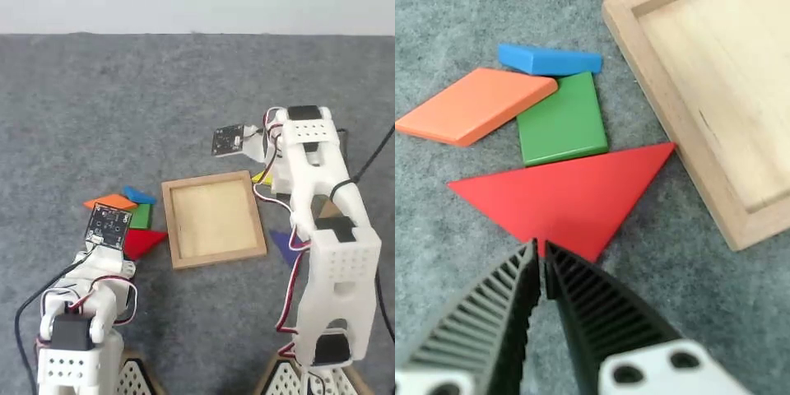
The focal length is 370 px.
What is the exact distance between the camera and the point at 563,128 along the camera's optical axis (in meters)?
0.160

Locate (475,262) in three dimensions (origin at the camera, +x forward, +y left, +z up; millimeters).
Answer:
(156, 49, -27)

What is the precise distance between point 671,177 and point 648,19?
76 millimetres

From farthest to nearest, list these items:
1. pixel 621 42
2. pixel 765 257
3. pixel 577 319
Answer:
1. pixel 621 42
2. pixel 765 257
3. pixel 577 319

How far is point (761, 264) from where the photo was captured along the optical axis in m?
0.148

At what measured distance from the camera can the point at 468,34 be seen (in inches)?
7.19

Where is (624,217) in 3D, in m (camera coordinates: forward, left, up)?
(0.147, -0.013, -0.008)

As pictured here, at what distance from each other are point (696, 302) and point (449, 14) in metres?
0.179

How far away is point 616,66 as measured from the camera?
174 mm

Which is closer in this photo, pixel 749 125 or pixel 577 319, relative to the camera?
pixel 577 319

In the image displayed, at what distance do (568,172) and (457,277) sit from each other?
0.211ft

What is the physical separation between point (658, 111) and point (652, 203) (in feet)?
0.131

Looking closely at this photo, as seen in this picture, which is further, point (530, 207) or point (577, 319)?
point (530, 207)

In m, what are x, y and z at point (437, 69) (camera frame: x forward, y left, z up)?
(0.179, 0.075, 0.062)

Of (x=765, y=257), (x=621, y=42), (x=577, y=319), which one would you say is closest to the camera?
(x=577, y=319)

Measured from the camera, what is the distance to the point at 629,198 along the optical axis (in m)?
0.148

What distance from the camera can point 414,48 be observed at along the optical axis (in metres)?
0.182

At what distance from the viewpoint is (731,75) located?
167mm

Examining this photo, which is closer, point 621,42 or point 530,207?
point 530,207

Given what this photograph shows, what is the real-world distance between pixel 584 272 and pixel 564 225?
0.129 feet

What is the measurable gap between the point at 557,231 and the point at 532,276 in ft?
0.108

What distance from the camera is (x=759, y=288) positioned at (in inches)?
5.76

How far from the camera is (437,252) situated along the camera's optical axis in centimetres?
15.8
